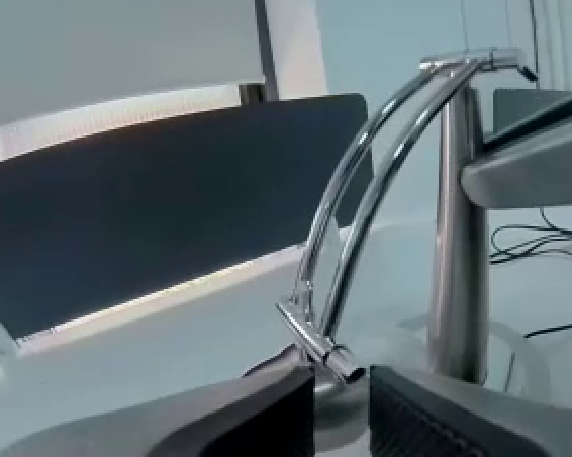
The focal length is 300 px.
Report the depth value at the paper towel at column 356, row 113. no paper towel in this image
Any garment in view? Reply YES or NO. NO
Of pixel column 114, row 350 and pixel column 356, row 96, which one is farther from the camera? pixel column 356, row 96
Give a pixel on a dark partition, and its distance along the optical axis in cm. column 114, row 215, 41.4 centimetres
